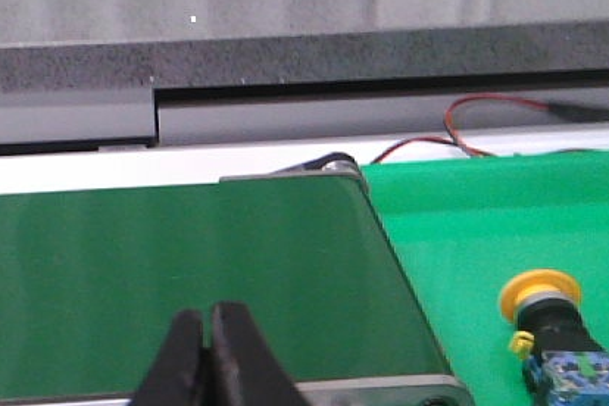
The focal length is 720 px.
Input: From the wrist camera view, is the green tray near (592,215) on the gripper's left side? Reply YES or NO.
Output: NO
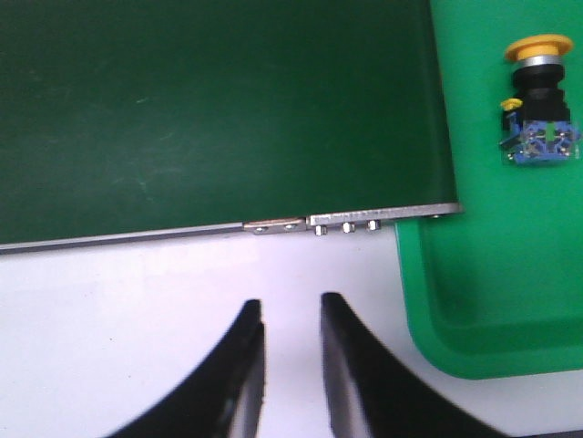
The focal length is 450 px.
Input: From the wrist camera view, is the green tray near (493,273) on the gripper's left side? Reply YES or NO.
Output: NO
